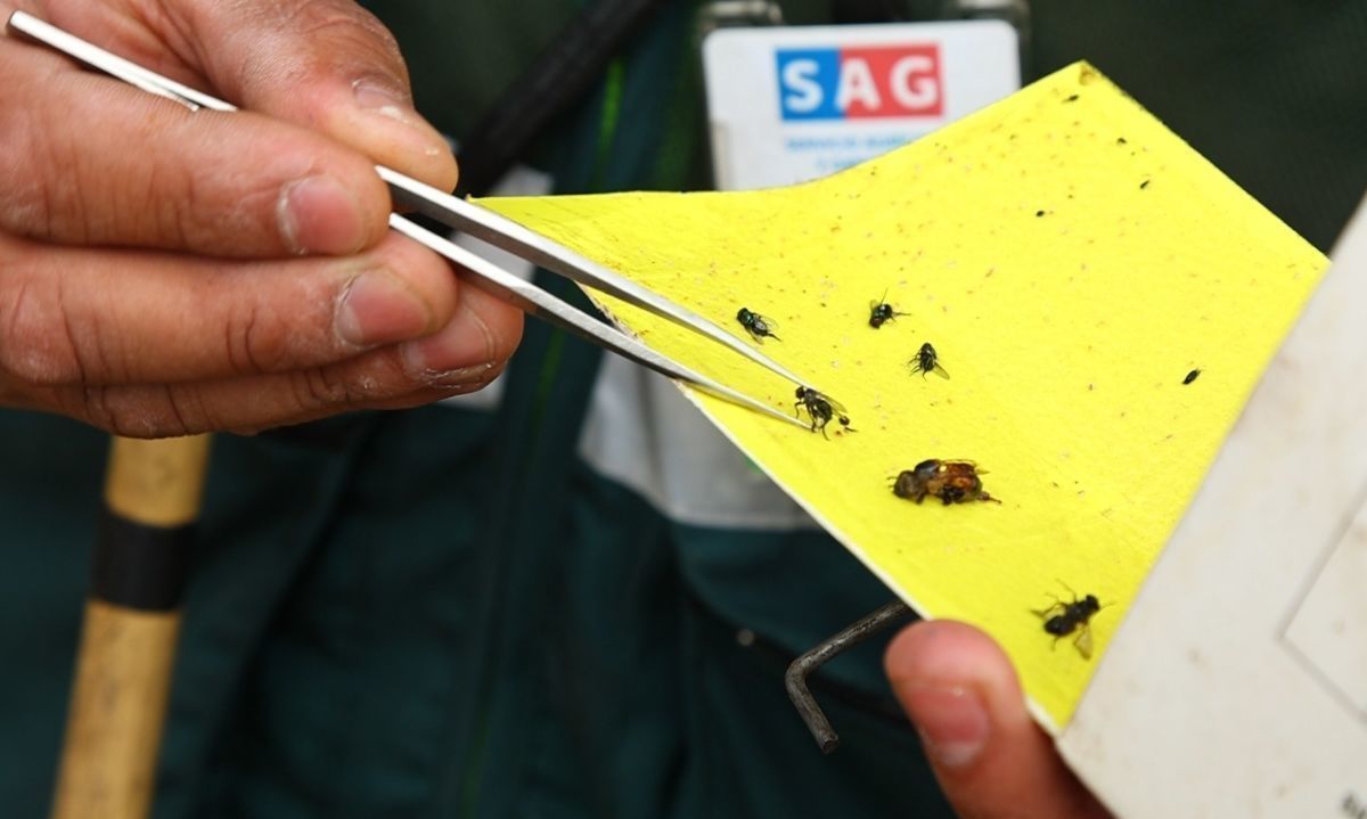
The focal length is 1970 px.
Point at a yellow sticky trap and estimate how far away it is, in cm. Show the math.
Position in the image: (1011, 322)
Opposite edges: (491, 206), (1243, 398)
Size in pixels = sqrt((1243 - 491)^2 + (398 - 206)^2) = 776 px
Real size: about 12.0 cm
Distance from the camera = focal length * real size / size in pixels = 1970 * 12.0 / 776 = 30.5 cm
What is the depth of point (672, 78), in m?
0.437
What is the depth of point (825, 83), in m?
0.424
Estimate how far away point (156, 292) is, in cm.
32.2
